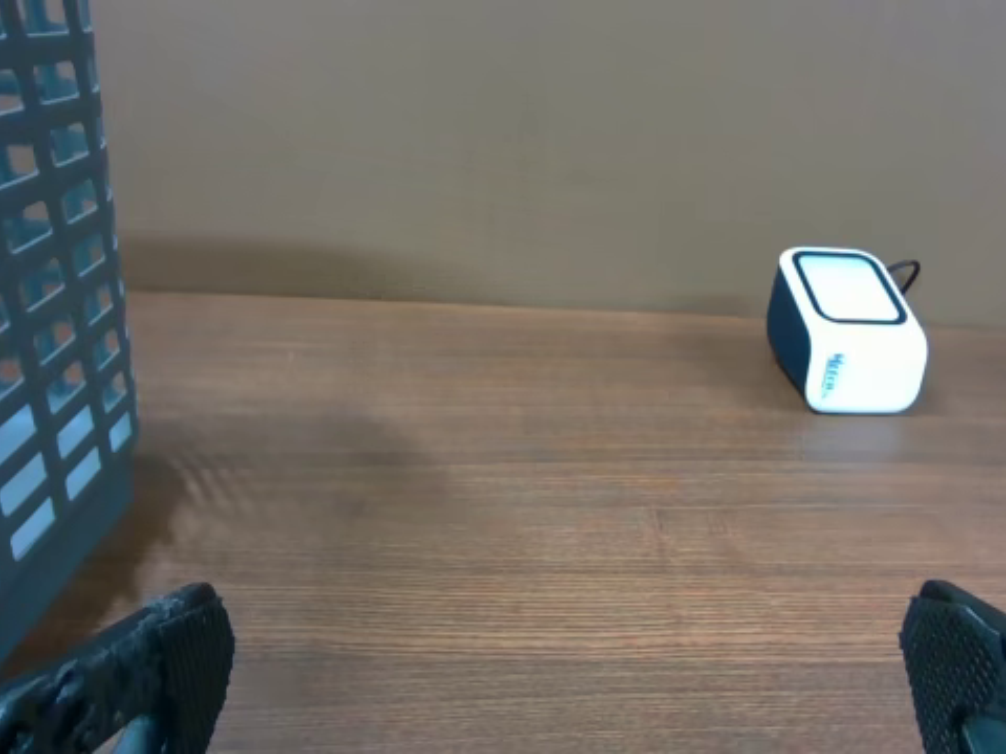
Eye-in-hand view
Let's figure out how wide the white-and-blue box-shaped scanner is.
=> 11.3 cm
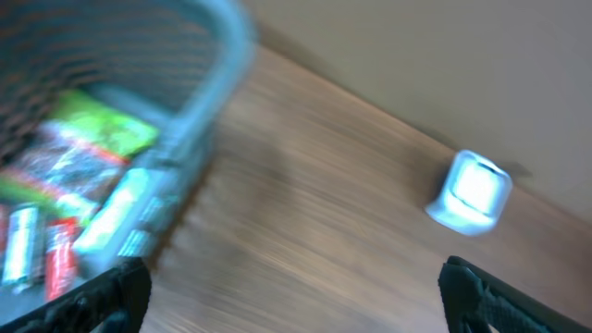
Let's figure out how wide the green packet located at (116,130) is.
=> 6.0 cm
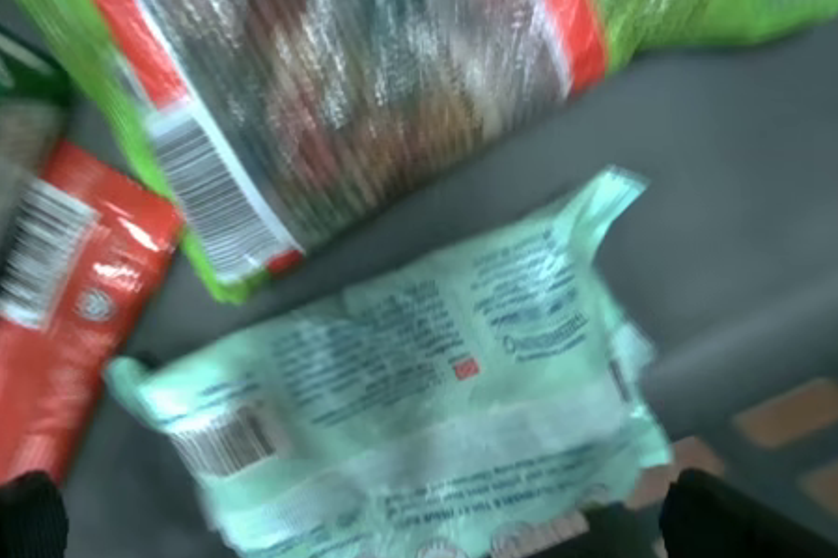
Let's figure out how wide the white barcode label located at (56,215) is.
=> 1.5 cm
